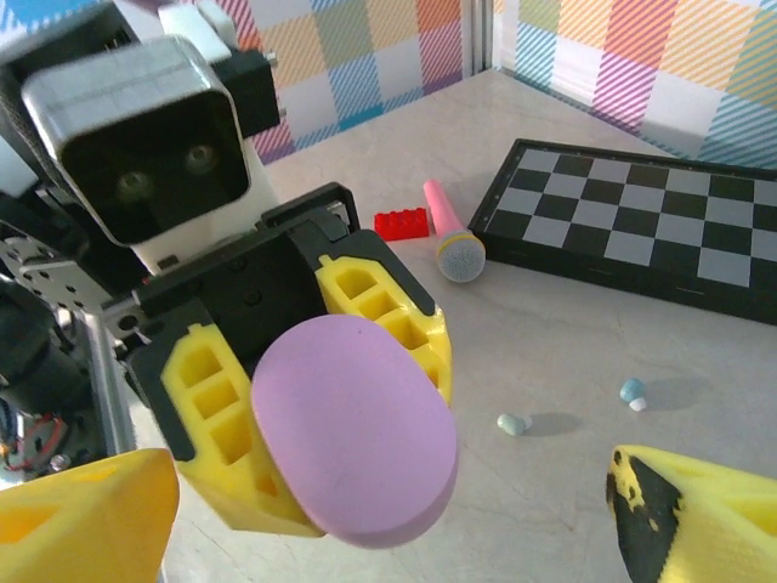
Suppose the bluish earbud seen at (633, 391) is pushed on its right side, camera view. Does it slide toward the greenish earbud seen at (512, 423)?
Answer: yes
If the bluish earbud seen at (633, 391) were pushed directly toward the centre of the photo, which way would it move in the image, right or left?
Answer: left
